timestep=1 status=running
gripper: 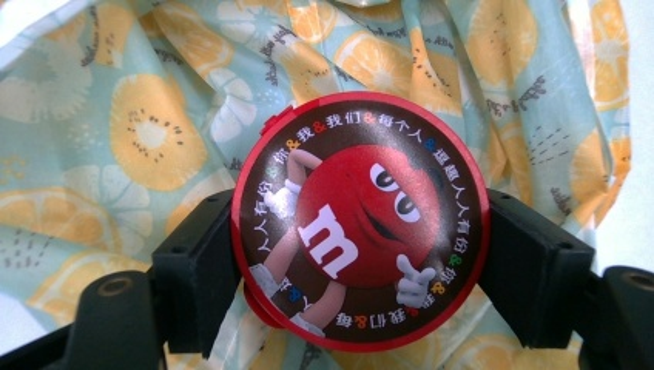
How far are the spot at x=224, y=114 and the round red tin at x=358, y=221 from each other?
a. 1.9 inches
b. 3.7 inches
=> b
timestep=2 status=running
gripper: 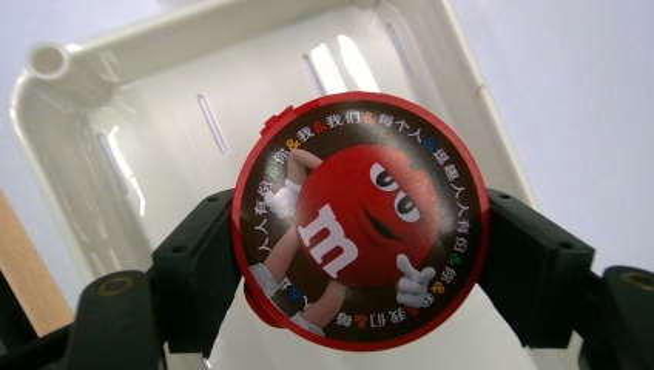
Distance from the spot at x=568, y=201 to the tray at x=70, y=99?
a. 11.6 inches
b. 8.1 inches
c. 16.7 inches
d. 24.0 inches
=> a
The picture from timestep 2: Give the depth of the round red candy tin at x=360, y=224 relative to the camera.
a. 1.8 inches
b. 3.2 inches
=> b
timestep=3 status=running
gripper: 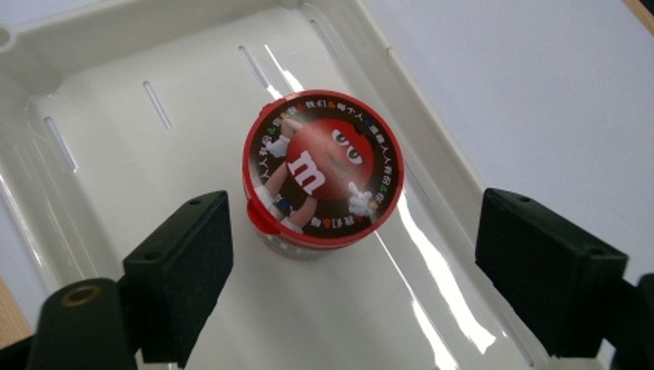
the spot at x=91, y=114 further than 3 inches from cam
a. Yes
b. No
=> a
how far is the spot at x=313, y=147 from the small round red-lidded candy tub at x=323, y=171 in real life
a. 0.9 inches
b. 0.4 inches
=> b
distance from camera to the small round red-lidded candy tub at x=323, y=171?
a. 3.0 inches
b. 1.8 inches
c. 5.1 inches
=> c
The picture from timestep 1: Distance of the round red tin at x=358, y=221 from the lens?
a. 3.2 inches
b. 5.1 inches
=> a
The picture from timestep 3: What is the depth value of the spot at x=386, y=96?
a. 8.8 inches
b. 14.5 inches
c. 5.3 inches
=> a
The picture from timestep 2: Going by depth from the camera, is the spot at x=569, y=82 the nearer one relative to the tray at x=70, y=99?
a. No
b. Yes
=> a
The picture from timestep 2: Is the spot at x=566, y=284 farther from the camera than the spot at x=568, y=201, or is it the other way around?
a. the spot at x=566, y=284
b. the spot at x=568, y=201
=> b
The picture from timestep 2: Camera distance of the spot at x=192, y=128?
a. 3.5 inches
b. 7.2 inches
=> b
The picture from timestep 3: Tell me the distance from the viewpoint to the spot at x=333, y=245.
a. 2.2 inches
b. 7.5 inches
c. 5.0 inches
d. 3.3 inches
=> c
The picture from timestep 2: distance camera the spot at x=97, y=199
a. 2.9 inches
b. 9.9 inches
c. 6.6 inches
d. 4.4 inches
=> c
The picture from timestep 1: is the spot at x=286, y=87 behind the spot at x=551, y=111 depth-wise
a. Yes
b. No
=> a
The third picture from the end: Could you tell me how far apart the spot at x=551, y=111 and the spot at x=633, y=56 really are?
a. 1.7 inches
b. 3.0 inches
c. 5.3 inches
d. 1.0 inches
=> c
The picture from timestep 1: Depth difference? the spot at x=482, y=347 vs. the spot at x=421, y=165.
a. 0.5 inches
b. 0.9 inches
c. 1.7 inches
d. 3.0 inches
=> c
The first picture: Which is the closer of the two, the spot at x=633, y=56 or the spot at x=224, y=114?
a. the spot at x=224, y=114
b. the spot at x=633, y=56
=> a
